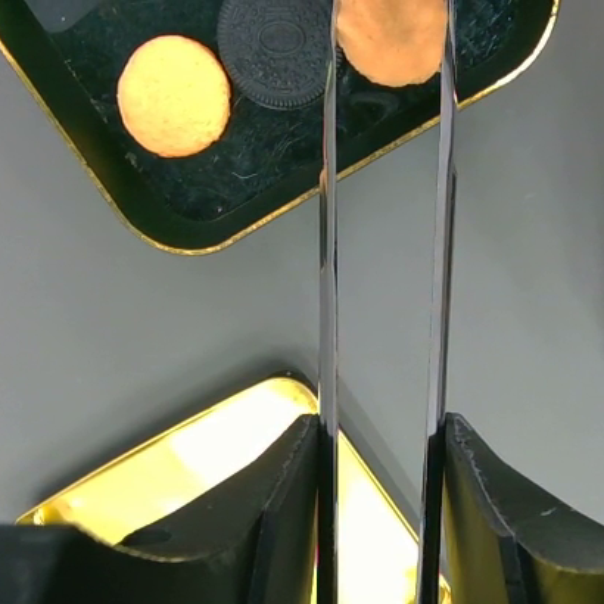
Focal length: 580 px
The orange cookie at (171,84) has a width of 42 mm.
